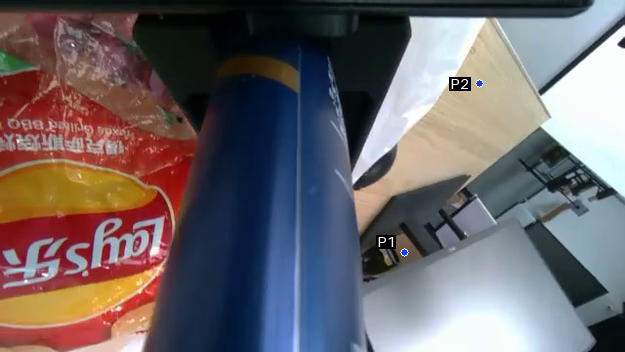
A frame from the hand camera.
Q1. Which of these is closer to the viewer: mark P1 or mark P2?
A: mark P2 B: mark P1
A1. A

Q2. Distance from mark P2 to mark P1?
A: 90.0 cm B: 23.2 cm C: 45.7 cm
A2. C

